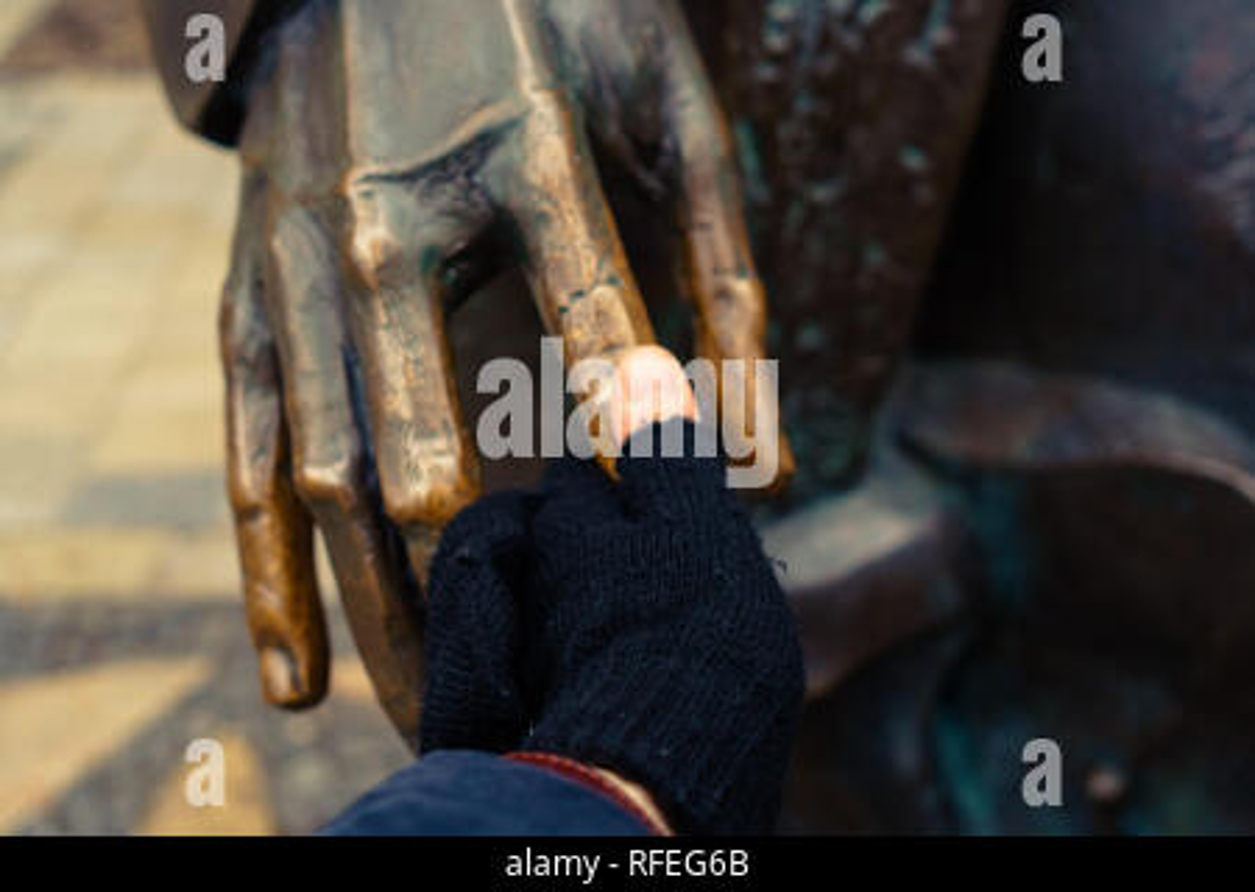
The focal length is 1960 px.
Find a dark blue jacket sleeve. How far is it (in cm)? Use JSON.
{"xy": [483, 801], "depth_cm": 44.4}
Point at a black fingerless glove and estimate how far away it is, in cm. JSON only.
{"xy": [620, 636], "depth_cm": 48.4}
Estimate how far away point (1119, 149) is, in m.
0.670
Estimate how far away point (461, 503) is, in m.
0.515
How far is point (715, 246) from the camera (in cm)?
57.2
